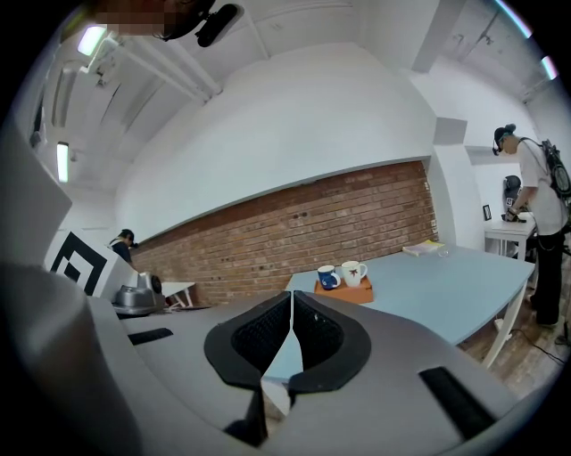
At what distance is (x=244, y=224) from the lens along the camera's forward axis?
1103 millimetres

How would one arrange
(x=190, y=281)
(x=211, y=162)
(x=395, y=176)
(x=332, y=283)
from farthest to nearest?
(x=190, y=281)
(x=211, y=162)
(x=395, y=176)
(x=332, y=283)

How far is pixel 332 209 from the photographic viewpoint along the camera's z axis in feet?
3.102

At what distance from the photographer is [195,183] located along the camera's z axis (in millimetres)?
1063

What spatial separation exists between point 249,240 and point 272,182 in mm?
522

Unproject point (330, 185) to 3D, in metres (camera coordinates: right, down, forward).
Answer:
(0.283, -0.302, 0.941)

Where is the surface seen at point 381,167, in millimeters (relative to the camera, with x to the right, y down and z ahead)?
(666, -440, 848)

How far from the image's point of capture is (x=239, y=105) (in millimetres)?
950

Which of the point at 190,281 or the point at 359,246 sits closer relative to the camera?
the point at 359,246

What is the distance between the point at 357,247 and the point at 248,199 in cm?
93.0

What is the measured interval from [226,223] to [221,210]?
127 millimetres

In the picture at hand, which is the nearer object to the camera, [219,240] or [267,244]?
[267,244]

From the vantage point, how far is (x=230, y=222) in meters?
1.135

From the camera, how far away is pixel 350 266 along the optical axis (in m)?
0.498

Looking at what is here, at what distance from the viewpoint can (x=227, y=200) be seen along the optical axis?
98.3cm

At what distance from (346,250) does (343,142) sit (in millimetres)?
756

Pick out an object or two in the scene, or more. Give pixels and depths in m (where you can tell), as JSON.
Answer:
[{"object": "blue cup", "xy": [327, 278], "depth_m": 0.510}, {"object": "desk", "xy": [429, 286]}, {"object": "orange tray", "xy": [343, 291], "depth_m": 0.482}]

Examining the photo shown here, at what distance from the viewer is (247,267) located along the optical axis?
1111mm
